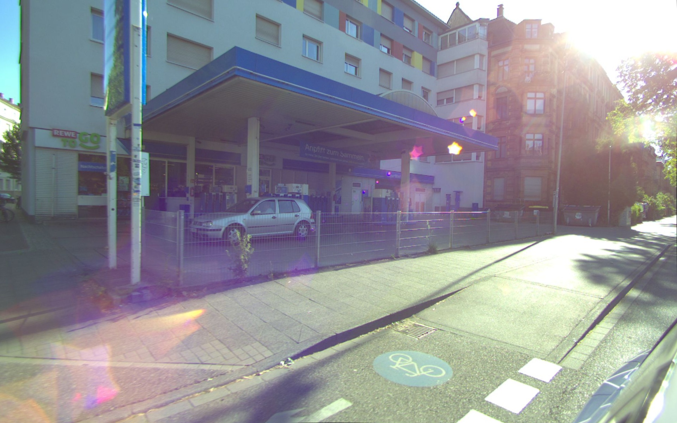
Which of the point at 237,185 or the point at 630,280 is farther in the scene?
the point at 237,185

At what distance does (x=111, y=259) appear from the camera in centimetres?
699

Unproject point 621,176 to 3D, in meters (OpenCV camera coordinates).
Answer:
(20.96, -2.16, 25.53)

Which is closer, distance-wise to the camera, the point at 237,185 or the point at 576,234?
the point at 576,234

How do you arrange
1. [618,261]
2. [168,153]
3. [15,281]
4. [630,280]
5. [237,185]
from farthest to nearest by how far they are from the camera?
[237,185], [168,153], [618,261], [630,280], [15,281]

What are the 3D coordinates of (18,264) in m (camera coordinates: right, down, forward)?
(-5.83, 1.01, 6.47)

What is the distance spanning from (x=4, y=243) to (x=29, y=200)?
6075mm

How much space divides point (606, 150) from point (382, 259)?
27.8 meters

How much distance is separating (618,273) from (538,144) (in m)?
26.8

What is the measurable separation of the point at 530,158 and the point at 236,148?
971 inches

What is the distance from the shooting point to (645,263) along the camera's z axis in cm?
884

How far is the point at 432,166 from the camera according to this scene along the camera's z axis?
35.4 meters

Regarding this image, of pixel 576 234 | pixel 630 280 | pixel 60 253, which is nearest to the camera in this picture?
pixel 630 280

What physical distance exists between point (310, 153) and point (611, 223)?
76.5 ft

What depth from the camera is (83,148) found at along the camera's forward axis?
15.6m

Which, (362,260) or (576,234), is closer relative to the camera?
(362,260)

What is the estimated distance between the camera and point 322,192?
84.0 ft

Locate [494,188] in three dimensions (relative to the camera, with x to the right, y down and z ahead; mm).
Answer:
(15071, -1715, 32881)

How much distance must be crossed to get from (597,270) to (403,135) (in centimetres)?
1080

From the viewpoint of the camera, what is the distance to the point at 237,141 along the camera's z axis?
19865 millimetres

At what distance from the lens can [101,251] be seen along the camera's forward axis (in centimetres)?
805

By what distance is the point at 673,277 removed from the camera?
7.70m

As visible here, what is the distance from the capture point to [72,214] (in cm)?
1554
